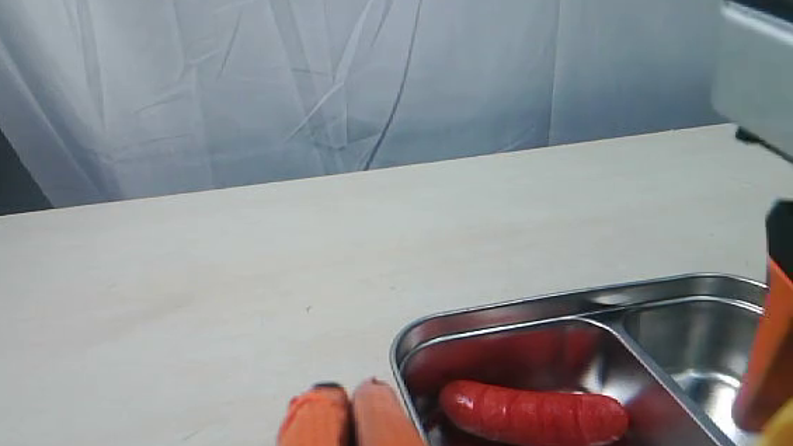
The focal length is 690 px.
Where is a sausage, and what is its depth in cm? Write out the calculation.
Location: (542, 420)
Endpoints: (441, 408), (627, 427)
Span in the image = sqrt((627 - 441)**2 + (427 - 408)**2) = 187 px
Actual span ~ 9.3 cm
Distance from the camera = focal length * actual span / span in the image = 690 * 9.3 / 187 = 34.3 cm
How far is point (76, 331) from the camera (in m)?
0.477
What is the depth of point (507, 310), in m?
0.372
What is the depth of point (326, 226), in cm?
59.5
